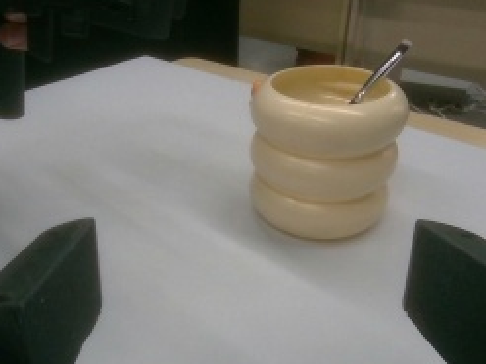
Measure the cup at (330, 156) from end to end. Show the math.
True size ≈ 12.9 cm
Endpoints: (330, 65), (330, 237)
Size in the image = 237 - 65 = 172 px
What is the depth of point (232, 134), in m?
0.444
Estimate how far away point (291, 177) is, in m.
0.275
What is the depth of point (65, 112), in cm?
50.8
